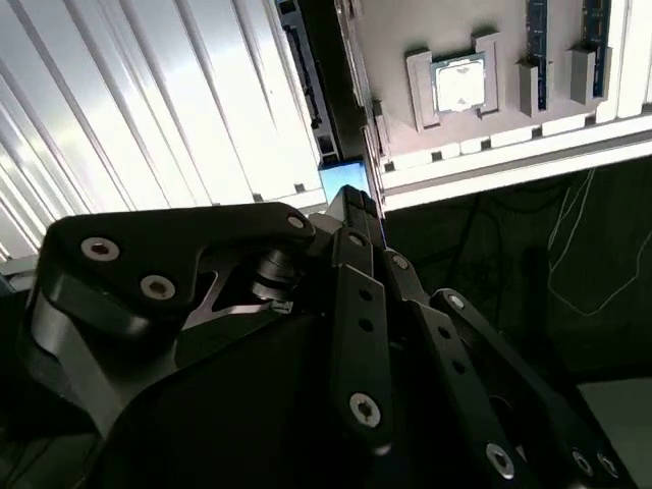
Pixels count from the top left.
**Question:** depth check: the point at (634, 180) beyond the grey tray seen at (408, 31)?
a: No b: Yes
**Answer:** b

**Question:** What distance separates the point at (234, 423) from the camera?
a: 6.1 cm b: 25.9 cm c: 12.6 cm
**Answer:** a

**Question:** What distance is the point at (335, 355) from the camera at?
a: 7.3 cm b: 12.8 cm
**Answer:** a

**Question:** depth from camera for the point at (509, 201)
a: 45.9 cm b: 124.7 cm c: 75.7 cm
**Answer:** b

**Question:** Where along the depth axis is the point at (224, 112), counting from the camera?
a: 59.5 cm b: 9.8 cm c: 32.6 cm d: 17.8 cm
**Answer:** c

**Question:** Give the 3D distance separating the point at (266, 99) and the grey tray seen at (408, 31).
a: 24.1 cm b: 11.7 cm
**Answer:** b

